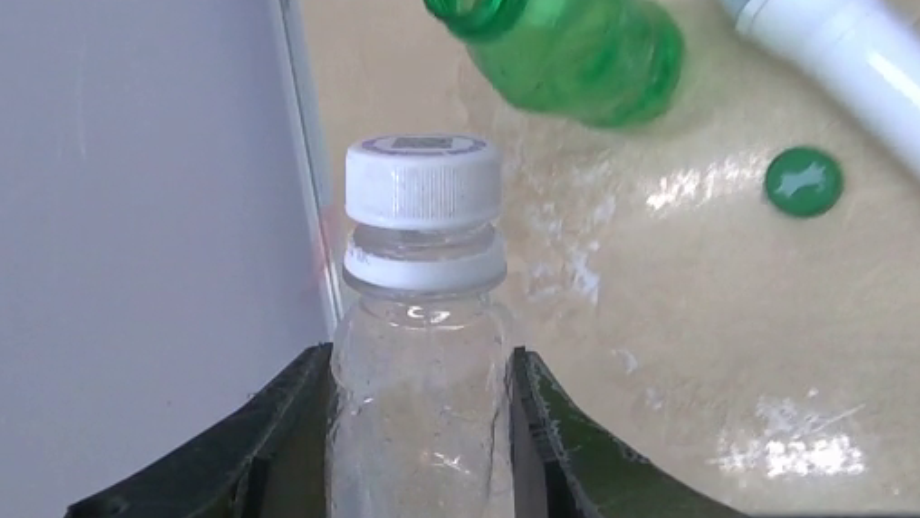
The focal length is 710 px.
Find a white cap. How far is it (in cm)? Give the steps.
Pixel: (406, 180)
Edge pixels: (346, 182), (500, 182)
Apparent span = 500 - 346 = 154 px
Actual span ≈ 2.8 cm
Depth = focal length * actual span / apparent span = 710 * 2.8 / 154 = 12.9 cm
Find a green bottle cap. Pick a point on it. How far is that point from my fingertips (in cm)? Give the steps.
Where the fingertips would meet: pixel (421, 356), depth ≈ 14.8 cm
Green bottle cap: pixel (805, 178), depth ≈ 29.1 cm
Ahead = object depth - fingertip depth = 29.1 - 14.8 = 14.3 cm
Right of the fingertips ≈ 15.1 cm
Down from the fingertips ≈ -5.0 cm
Total distance = sqrt(ahead^2 + right^2 + down^2) = sqrt(14.3^2 + 15.1^2 + (-5.0)^2) = 21.4 cm
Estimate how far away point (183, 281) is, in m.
0.406
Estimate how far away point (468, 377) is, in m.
0.134
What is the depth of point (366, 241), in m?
0.132
